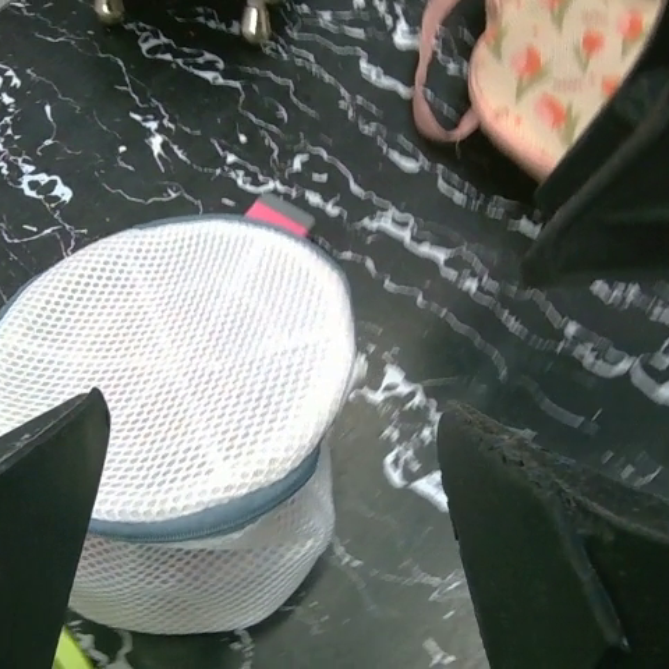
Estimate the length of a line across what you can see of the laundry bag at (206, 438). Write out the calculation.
True size ≈ 18.2 cm
Edge pixels: (83, 248), (301, 583)
Apparent size = sqrt((301 - 83)^2 + (583 - 248)^2) = 400 px
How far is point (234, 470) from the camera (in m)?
0.20
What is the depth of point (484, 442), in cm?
11.6
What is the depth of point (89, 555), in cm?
22.6
